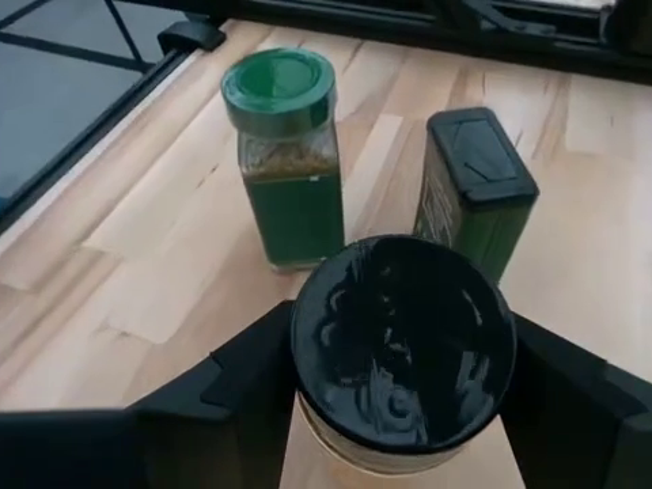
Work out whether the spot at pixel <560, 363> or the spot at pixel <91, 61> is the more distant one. spot at pixel <91, 61>
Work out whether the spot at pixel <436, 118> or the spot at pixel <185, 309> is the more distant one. spot at pixel <185, 309>
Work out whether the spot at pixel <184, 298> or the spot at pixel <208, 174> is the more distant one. spot at pixel <208, 174>
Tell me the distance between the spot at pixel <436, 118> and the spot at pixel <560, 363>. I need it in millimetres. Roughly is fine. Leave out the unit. 144
